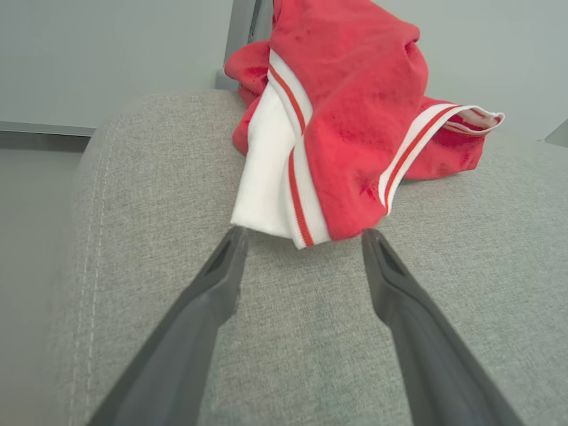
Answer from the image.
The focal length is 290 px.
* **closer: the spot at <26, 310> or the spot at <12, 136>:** the spot at <26, 310>
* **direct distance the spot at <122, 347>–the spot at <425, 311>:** 13 centimeters
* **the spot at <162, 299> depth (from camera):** 14 centimeters
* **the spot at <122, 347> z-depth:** 13 centimeters
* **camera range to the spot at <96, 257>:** 16 centimeters
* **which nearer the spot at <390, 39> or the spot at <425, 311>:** the spot at <425, 311>
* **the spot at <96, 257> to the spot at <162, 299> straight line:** 5 centimeters
